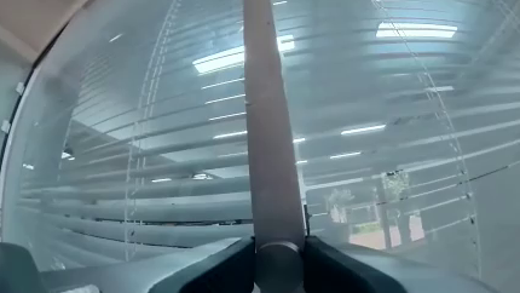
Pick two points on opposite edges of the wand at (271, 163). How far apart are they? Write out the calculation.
True size: about 3.0 cm
Opposite edges: (249, 165), (296, 161)
Size in the image = sqrt((296 - 249)^2 + (165 - 161)^2) = 47 px
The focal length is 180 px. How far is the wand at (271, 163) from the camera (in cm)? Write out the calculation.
Depth = focal length * true size / size in the image = 180 * 3.0 / 47 = 11.5 cm
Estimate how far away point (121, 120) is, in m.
0.220
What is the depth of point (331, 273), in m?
0.069
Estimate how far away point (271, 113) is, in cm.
12.1
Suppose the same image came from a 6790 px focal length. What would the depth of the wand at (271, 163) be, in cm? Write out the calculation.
Depth = focal length * true size / size in the image = 6790 * 3.0 / 47 = 433.4 cm
